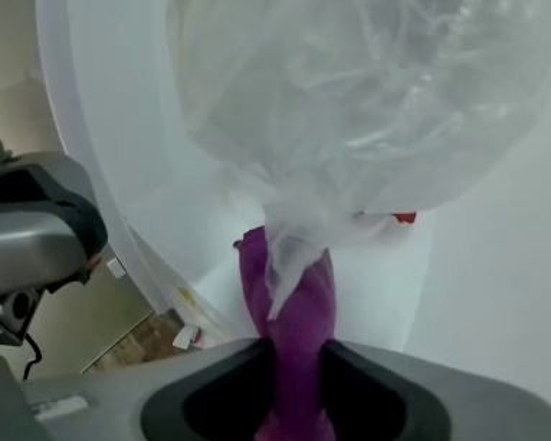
The image puts the point at <281, 315> at a depth of 99 mm.
In the comparison between the point at <284, 369> and the point at <179, 165>, the closer to the camera is the point at <284, 369>.
Looking through the camera, the point at <291, 309> is about 100 mm away.
The point at <276, 312> appears at a camera distance of 100 mm.
